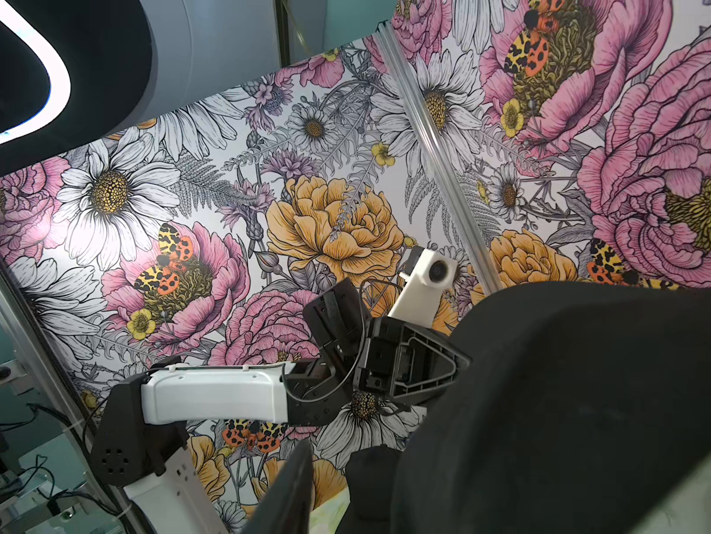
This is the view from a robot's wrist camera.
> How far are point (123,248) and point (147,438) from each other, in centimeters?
46 cm.
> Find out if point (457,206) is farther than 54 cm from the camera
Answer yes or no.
Yes.
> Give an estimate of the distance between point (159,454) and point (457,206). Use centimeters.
76 cm.
